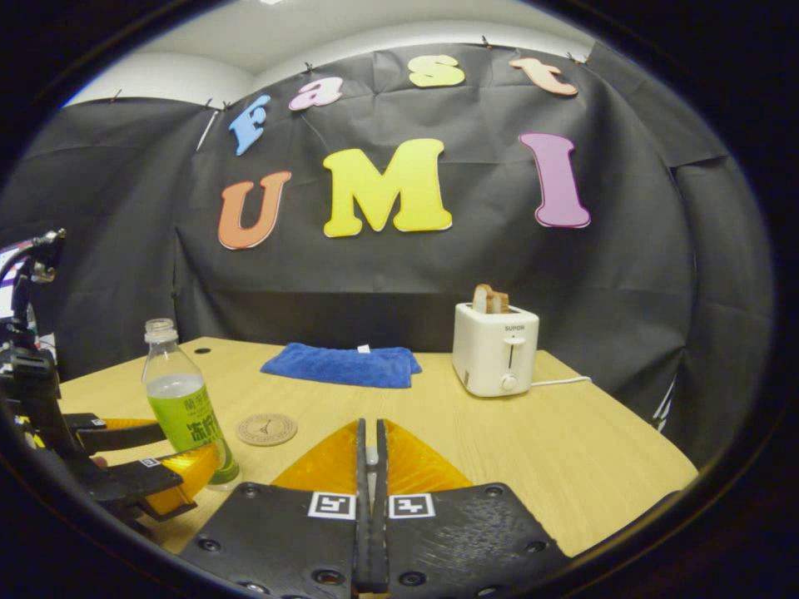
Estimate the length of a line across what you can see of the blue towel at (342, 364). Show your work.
Physical size ≈ 37.3 cm
Edges: (267, 361), (420, 369)
Apparent size = √((420 - 267)² + (369 - 361)²) = 153 px
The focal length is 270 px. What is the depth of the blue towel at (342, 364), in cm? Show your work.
Depth = focal length · physical size / apparent size = 270 · 37.3 / 153 = 65.8 cm
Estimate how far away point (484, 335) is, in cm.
43.8
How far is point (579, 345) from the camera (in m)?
0.593
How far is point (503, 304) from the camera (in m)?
0.494
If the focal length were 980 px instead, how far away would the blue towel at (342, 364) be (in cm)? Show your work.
Depth = focal length · physical size / apparent size = 980 · 37.3 / 153 = 238.9 cm
